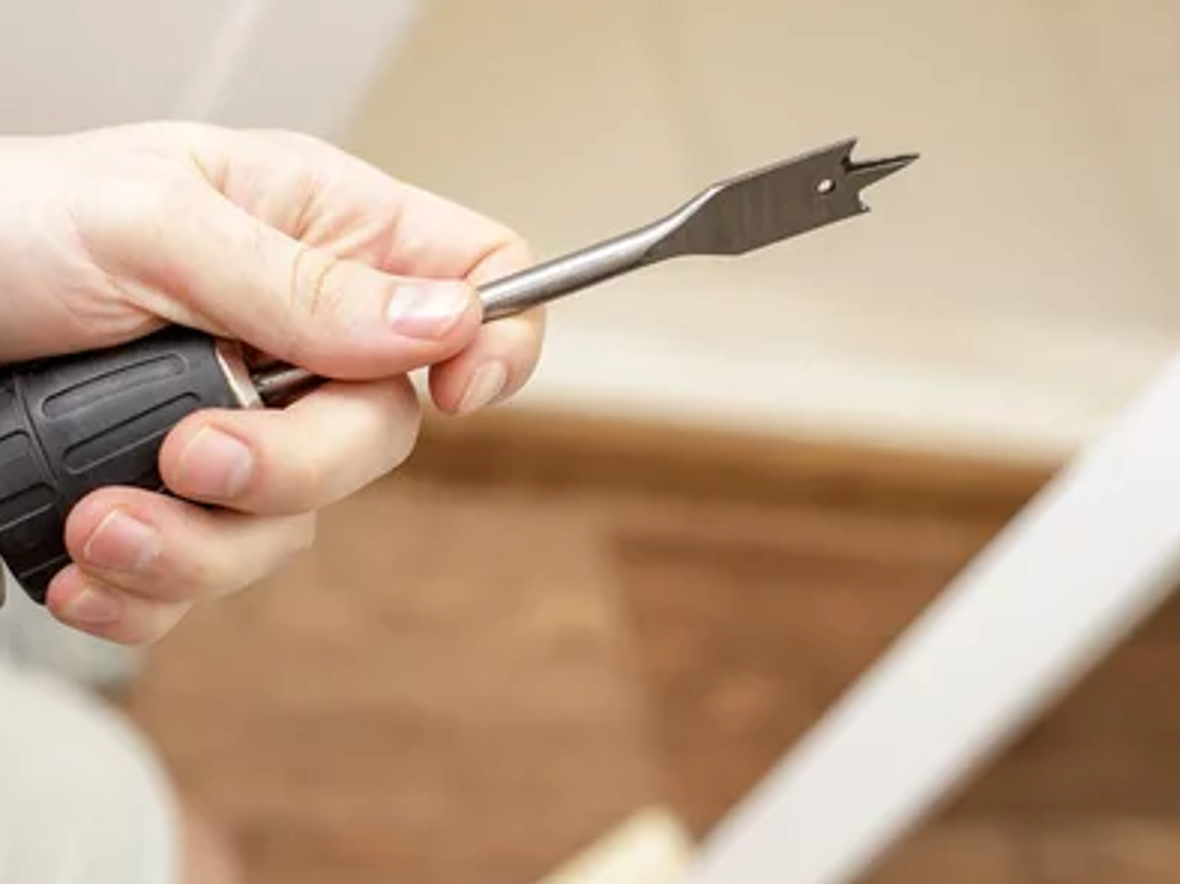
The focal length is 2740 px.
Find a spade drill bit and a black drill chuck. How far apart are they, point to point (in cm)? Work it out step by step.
Spade drill bit: pixel (675, 238), depth ≈ 47.4 cm
Black drill chuck: pixel (73, 439), depth ≈ 49.1 cm
Offset across the image ≈ 11.2 cm
Depth offset = 49.1 - 47.4 = 1.7 cm
Distance = √(offset across the image² + depth offset²) = √(11.2² + 1.7²) = 11.3 cm
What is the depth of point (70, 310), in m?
0.513
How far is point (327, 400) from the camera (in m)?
0.514
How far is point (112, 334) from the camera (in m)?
0.512
